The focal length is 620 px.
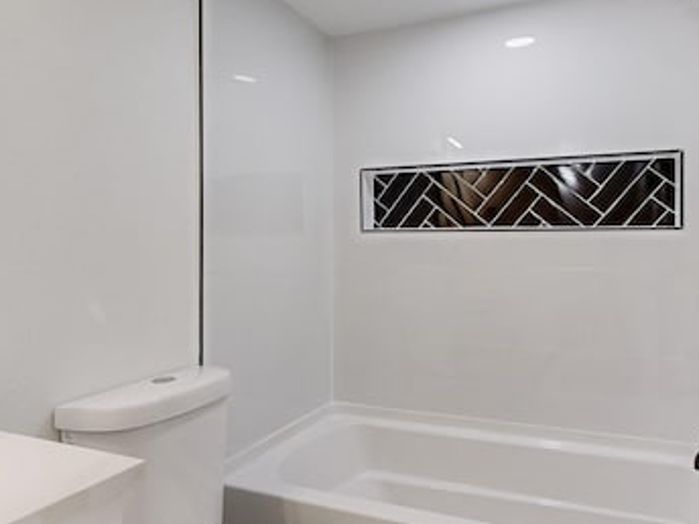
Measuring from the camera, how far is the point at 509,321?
2.69 meters

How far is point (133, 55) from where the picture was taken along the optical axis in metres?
1.67

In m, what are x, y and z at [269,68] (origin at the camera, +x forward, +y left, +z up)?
(2.42, 0.33, 0.78)

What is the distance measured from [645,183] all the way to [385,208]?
103cm

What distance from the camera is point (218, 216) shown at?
6.80 ft

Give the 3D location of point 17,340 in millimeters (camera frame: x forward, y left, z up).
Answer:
(1303, 745, -175)

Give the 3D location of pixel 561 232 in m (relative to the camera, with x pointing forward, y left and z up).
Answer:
(2.63, -0.84, 0.12)

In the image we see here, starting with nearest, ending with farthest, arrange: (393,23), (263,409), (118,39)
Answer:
(118,39), (263,409), (393,23)

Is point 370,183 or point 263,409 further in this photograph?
point 370,183

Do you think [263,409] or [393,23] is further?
[393,23]

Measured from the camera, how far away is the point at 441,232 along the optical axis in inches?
110

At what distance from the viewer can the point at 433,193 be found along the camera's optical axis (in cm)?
280

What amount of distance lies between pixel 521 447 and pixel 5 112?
7.23ft

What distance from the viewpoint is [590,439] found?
2596 millimetres

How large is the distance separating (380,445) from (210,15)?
190 cm

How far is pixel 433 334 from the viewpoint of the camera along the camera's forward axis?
9.18ft

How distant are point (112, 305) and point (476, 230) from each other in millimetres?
1646

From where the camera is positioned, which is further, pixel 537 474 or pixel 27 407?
pixel 537 474

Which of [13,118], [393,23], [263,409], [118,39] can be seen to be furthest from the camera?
[393,23]

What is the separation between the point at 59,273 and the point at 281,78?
55.5 inches

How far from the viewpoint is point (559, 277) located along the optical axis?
2.63 m

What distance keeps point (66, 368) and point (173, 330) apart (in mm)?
446

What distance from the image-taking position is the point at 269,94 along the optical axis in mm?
2413
